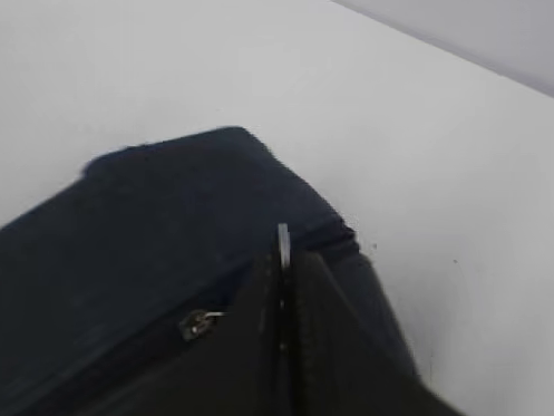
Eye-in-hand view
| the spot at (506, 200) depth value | 0.36 m |
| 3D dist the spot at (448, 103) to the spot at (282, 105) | 0.12 m |
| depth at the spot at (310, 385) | 0.08 m |
